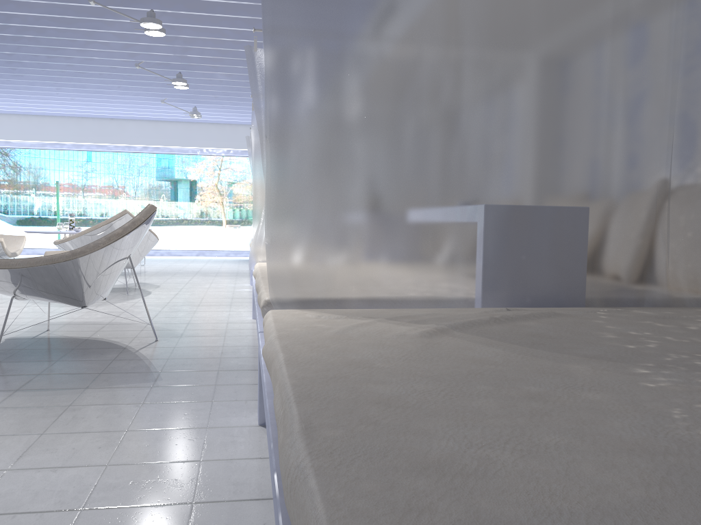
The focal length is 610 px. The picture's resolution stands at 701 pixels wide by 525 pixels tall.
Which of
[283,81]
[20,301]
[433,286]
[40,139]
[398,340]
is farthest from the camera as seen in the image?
[40,139]

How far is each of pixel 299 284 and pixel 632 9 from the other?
61.3 inches

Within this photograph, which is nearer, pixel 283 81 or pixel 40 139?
pixel 283 81

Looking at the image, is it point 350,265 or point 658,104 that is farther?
point 658,104

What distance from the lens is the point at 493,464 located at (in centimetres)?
68

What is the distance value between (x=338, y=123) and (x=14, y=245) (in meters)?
5.73

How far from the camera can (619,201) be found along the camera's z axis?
2233 mm

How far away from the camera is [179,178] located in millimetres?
12742

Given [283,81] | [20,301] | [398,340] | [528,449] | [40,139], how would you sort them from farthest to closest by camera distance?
[40,139]
[20,301]
[283,81]
[398,340]
[528,449]

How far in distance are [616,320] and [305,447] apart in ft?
4.32

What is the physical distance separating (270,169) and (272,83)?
281 mm

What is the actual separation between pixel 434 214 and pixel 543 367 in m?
1.02

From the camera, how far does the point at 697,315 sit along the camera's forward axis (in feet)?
6.19

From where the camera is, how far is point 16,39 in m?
6.27

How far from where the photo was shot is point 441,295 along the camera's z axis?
2139 mm

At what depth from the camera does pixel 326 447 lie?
74cm

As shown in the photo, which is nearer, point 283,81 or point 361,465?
point 361,465

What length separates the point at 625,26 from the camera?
2.18 m

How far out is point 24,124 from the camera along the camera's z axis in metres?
10.5

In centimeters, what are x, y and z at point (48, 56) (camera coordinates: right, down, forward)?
(-346, -237, 697)

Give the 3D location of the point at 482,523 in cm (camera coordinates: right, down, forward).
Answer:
(12, 24, 55)

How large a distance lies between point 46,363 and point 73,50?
16.6ft

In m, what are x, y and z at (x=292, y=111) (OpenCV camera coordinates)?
(-0.19, -0.50, 2.02)
